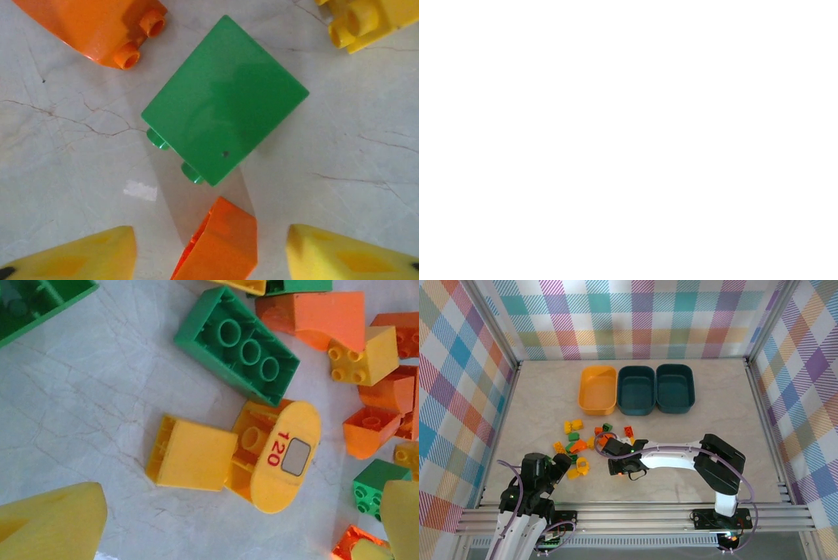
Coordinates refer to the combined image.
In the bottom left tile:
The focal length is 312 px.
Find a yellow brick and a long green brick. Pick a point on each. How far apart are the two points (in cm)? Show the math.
Yellow brick: at (193, 455), depth ≈ 15.0 cm
Long green brick: at (237, 343), depth ≈ 15.6 cm
Offset in the image plane ≈ 5.8 cm
Depth offset = 15.6 − 15.0 = 0.6 cm
Total distance = √(offset in the image plane² + depth offset²) = √(5.8² + 0.6²) = 5.8 cm
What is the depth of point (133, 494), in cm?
15.1
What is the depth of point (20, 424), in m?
0.120
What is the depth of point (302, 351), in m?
0.212
